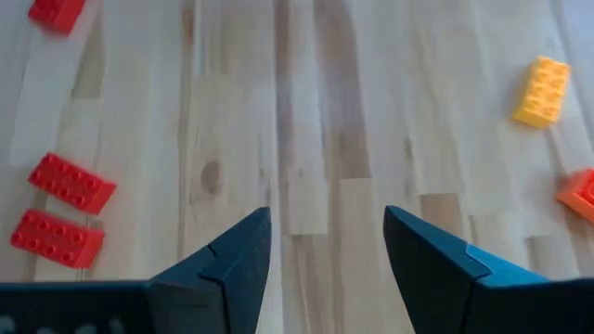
<question>I need the approach-axis distance from the fingertips to the shorter red block seen at (x=57, y=18). Give it in inches. A rough figure will do. Don't use digits.</question>
<answer>ten inches</answer>
<question>Report the shorter red block seen at (x=57, y=18)'s offset above or below the gripper's aim line in the gripper's frame. Give it in inches. A rough figure will do. Don't use digits.</question>
<answer>up four inches</answer>
<question>How far across, left or right, is the red studded block seen at (x=62, y=179) from the jaws (inches)? A rough figure will do. Don't use digits.</question>
<answer>left nine inches</answer>
<question>Need the left-right offset of the shorter red block seen at (x=57, y=18) wrt the fingertips. Give it in inches. A rough figure will do. Don't use digits.</question>
<answer>left ten inches</answer>
<question>In 3D, how far are the fingertips from the orange-red block seen at (x=576, y=194) (inches)? A rough figure will do. Don't use digits.</question>
<answer>eleven inches</answer>
